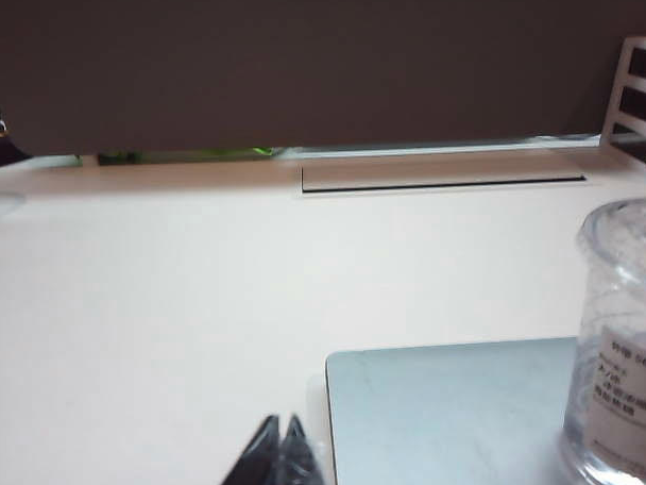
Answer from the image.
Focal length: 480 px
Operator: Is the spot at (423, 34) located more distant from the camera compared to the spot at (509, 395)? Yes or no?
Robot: Yes.
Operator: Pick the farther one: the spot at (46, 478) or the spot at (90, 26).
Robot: spot at (90, 26)
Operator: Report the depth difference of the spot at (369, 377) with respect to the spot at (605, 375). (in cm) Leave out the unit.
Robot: 9.5
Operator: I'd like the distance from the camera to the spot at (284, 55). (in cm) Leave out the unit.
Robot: 65.3
